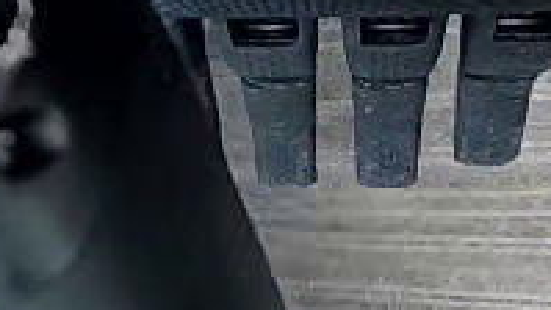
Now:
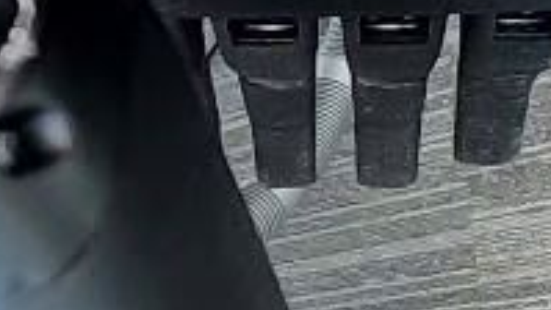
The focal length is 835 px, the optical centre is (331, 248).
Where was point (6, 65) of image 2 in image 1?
on the gripper
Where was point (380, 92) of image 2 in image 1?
on the gripper
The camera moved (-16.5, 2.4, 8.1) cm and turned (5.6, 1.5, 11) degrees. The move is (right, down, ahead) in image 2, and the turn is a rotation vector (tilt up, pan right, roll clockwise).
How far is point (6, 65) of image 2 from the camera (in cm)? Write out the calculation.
In image 1: it moves with the camera, so can't triangulate
Depth by eye ≈ 5.2 cm
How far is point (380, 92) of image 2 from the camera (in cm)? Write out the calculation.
In image 1: it moves with the camera, so can't triangulate
Depth by eye ≈ 14.6 cm
